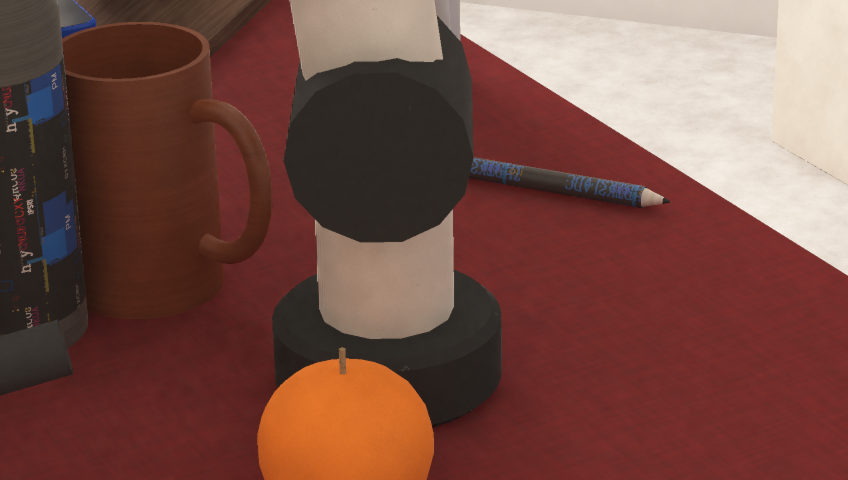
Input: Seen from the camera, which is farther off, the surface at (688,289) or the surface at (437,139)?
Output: The surface at (688,289)
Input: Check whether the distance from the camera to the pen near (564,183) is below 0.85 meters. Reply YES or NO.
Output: NO
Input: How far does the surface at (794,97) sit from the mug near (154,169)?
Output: 2.435 meters
